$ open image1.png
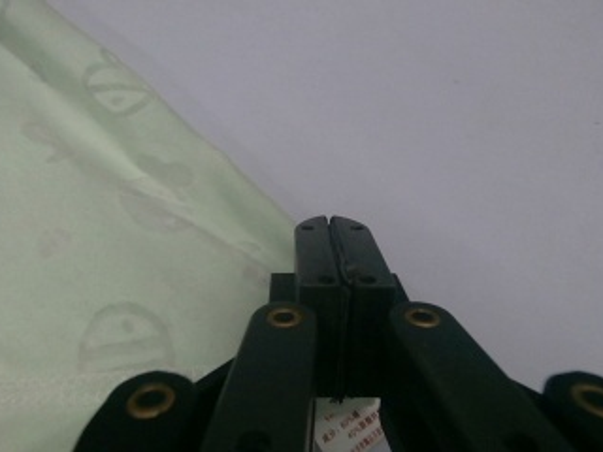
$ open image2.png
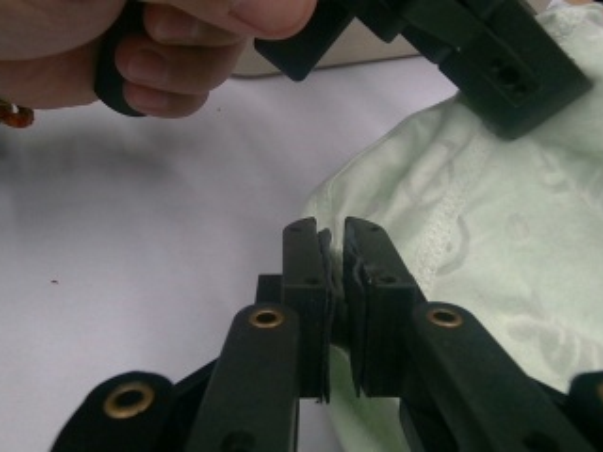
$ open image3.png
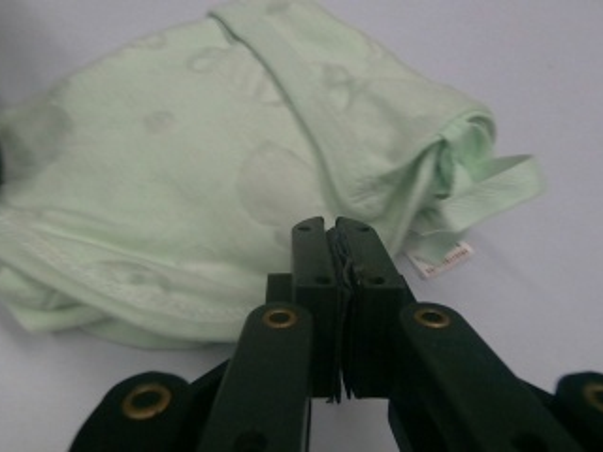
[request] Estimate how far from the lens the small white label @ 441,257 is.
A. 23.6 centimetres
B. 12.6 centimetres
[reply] B.
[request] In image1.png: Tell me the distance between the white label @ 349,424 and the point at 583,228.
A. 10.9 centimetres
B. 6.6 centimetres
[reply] A.
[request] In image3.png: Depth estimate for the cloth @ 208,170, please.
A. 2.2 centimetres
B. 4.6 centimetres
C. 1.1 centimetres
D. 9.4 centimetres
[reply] D.
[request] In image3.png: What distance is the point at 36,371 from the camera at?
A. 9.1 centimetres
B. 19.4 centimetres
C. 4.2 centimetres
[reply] A.
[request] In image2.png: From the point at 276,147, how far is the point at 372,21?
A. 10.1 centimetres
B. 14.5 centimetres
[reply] A.
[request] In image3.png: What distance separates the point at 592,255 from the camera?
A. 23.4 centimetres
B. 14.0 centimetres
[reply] B.
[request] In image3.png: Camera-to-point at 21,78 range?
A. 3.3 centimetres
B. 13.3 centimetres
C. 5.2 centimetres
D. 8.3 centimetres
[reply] B.
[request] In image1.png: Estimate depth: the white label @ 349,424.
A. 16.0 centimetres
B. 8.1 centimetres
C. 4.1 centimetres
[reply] B.
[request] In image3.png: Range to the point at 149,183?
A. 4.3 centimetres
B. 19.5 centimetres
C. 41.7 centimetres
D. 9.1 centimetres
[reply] D.
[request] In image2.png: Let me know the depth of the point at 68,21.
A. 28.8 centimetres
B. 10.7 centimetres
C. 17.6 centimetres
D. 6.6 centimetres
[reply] B.
